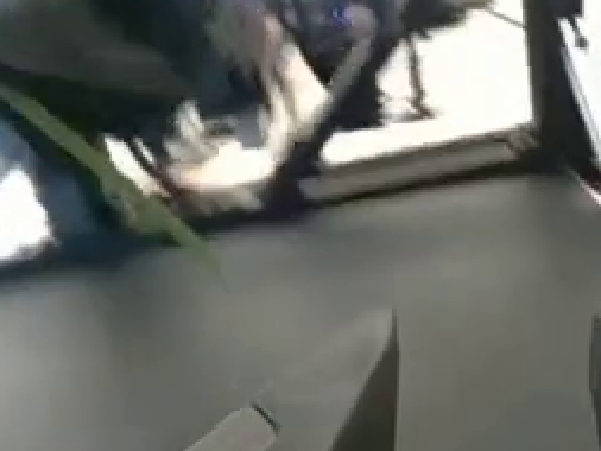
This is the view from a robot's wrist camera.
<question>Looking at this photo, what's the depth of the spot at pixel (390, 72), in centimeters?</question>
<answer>54.9</answer>
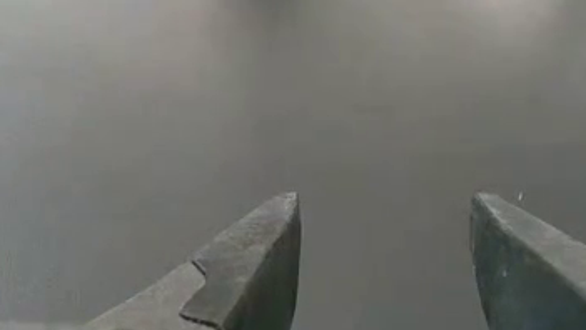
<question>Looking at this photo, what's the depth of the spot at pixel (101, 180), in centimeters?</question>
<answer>22.4</answer>
